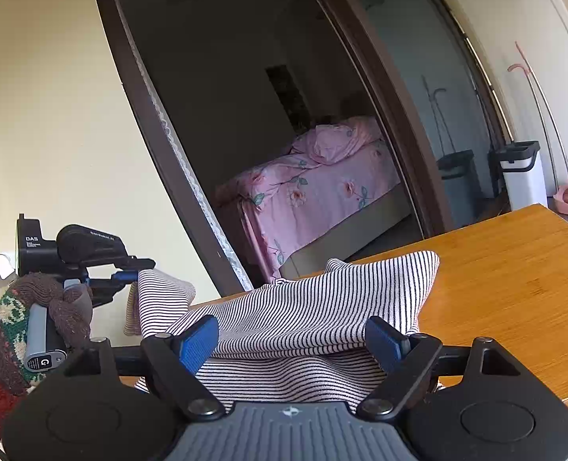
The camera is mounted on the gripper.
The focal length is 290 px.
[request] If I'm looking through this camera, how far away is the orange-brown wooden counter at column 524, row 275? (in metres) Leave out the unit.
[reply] 0.181
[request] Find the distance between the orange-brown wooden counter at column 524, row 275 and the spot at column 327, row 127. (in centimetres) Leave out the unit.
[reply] 139.1
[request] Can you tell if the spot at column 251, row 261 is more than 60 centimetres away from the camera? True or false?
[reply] true
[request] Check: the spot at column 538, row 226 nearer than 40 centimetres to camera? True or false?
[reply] true
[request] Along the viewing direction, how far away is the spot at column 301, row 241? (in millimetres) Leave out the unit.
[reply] 1409
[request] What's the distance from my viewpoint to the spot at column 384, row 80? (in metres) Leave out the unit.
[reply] 0.901
